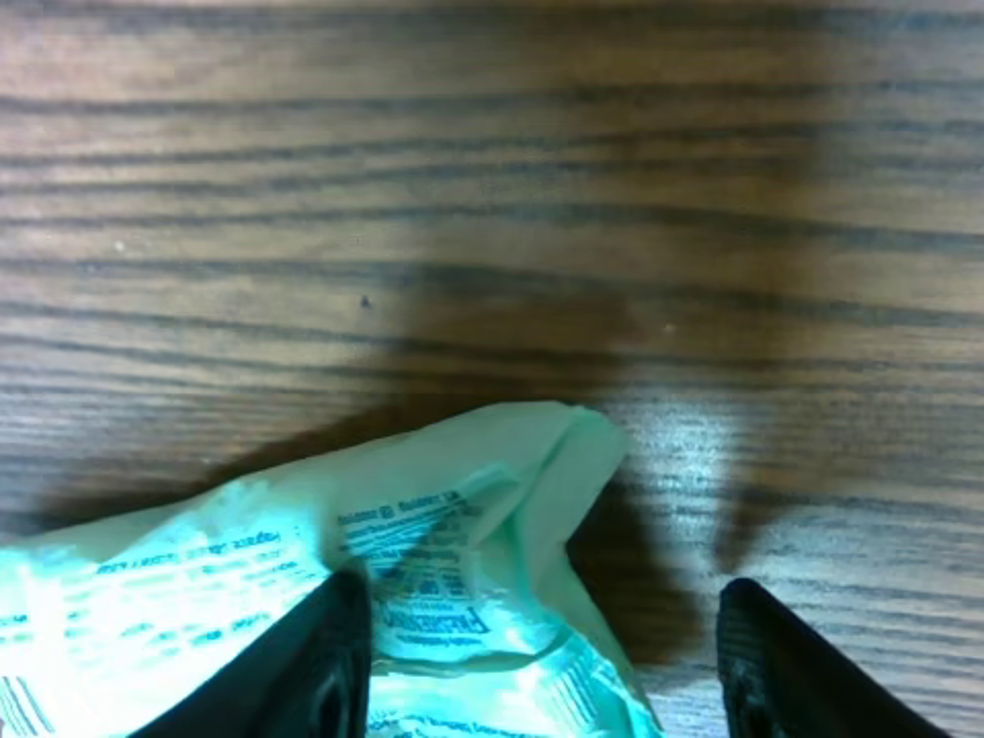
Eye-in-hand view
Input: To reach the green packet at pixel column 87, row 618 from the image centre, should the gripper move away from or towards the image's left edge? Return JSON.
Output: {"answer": "towards"}
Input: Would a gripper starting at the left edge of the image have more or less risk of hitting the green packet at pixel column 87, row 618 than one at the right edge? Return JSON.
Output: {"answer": "more"}
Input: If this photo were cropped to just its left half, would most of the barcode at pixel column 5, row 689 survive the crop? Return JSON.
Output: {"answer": "yes"}
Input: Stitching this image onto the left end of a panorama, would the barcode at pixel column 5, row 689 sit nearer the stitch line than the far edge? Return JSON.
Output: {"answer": "no"}
